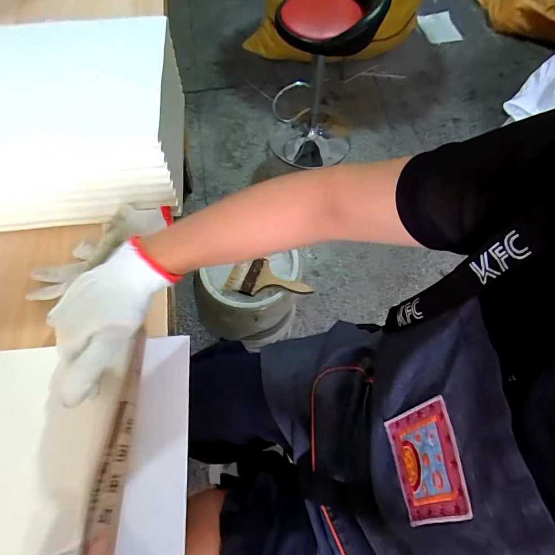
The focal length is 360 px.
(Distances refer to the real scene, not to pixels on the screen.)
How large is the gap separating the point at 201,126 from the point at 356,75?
0.991 m

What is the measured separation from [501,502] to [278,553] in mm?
293

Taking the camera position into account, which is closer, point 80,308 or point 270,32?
point 80,308

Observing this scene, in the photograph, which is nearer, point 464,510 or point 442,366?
point 464,510

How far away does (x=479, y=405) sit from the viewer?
0.850ft

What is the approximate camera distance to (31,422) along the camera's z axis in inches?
15.24

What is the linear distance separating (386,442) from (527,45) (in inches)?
101.24

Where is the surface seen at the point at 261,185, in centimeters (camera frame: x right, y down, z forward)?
(-1.6, -9.5, 36.7)

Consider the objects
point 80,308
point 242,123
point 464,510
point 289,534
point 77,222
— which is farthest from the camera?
point 242,123

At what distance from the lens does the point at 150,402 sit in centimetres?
39.8

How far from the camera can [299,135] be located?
1.775 metres

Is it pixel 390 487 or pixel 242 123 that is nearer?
pixel 390 487

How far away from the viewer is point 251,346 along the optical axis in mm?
1028

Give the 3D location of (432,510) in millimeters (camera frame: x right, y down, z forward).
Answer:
(117, 176, 278)

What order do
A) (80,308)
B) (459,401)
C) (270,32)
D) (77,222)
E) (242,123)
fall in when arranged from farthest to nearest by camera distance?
1. (270,32)
2. (242,123)
3. (77,222)
4. (80,308)
5. (459,401)

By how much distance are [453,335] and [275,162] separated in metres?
1.512

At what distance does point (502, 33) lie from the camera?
2093 millimetres

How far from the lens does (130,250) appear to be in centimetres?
31.6

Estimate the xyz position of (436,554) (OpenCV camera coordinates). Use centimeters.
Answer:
(11.8, 20.6, 27.4)

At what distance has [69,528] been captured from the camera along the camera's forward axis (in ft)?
1.069

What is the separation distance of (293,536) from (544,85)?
1.714 m

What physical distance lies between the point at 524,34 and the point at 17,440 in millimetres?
2877

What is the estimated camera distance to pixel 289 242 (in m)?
0.375
